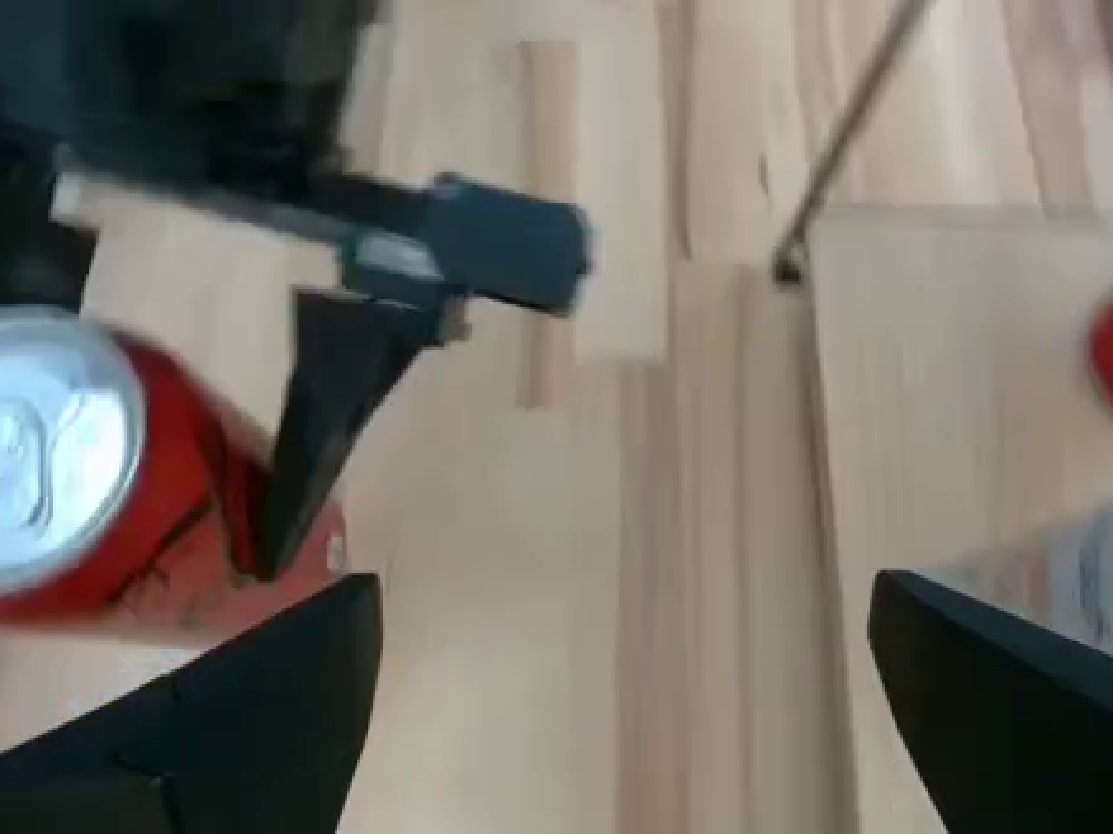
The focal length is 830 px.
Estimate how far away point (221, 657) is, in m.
0.079
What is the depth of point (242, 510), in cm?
18.3
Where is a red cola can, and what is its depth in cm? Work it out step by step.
Position in the image: (62, 467)
Opposite edges: (59, 629), (154, 345)
Size in the image = √((154 - 59)² + (629 - 345)²) = 299 px
Real size ≈ 5.8 cm
Distance = focal length · real size / size in the image = 830 · 5.8 / 299 = 16.1 cm
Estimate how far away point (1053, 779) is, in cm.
7.4
